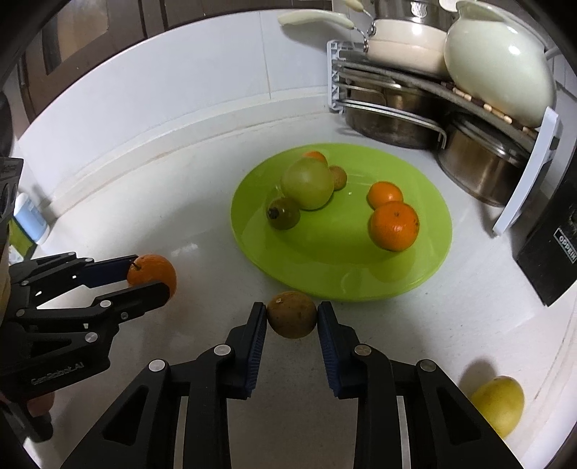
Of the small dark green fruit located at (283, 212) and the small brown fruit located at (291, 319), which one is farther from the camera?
The small dark green fruit.
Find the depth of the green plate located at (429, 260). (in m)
0.154 m.
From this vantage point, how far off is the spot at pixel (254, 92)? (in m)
0.351 m.
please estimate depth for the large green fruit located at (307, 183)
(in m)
0.186 m.
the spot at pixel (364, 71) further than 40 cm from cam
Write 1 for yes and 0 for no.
0
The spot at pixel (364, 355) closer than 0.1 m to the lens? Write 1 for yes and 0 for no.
1
